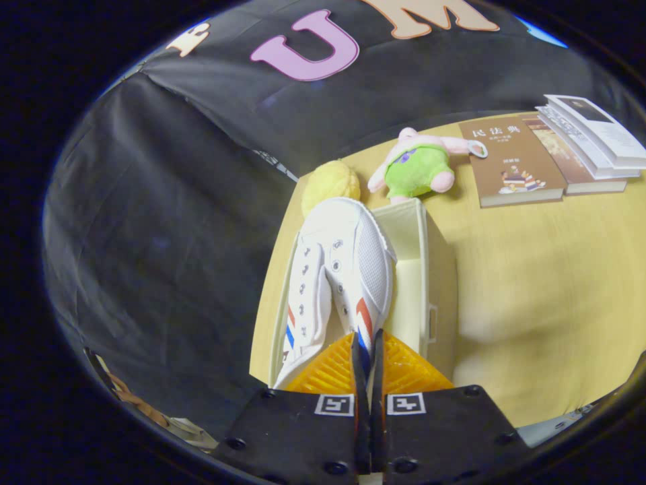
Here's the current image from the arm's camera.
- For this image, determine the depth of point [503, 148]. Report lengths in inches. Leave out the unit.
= 11
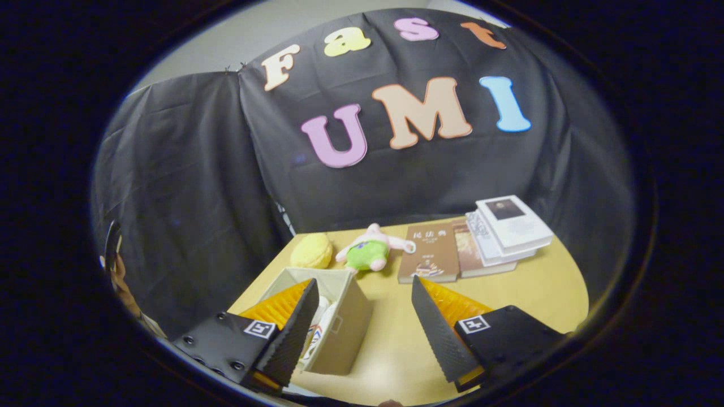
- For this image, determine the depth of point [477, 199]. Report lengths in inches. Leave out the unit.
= 29
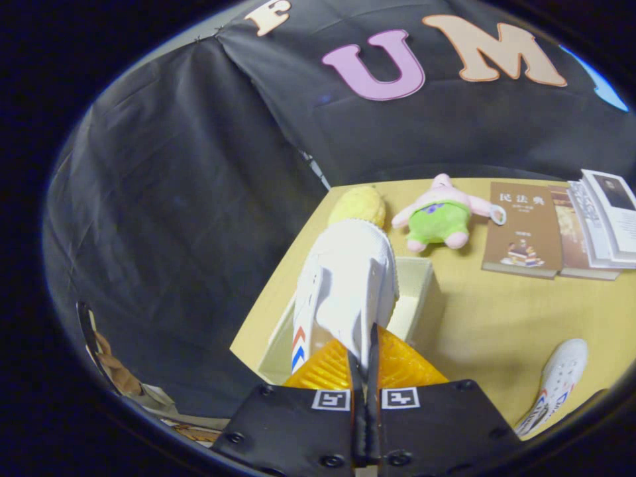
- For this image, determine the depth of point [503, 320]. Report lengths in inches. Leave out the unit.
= 10
